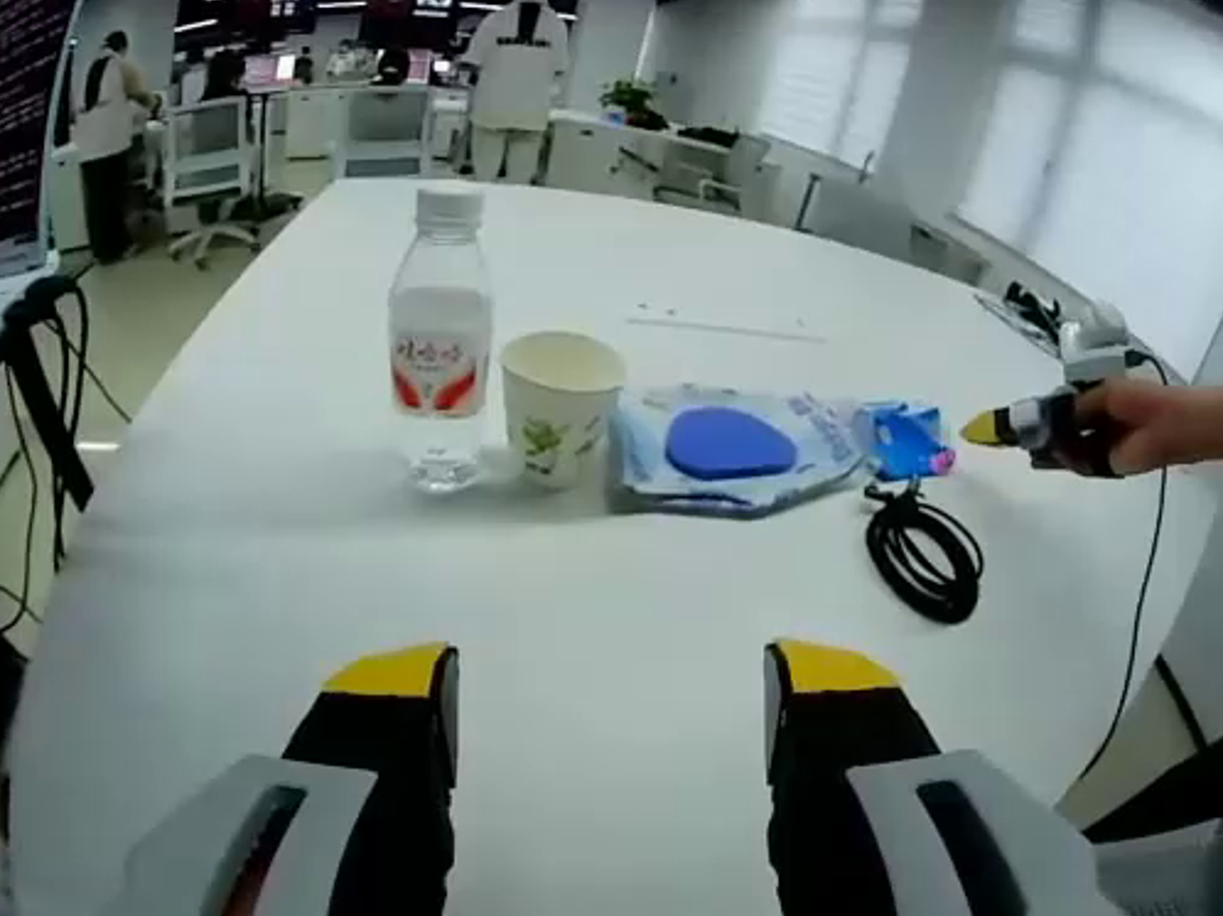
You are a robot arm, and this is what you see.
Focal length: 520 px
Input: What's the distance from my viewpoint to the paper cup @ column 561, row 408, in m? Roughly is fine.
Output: 0.28 meters.
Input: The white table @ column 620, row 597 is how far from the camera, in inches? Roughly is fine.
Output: 11 inches.
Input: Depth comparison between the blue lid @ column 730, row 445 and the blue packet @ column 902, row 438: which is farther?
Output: The blue packet.
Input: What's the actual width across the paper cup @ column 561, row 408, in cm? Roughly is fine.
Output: 6 centimeters.
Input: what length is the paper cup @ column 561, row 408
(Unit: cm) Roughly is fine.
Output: 10 centimeters.
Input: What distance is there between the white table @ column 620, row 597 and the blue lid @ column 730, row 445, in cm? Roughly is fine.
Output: 16 centimeters.
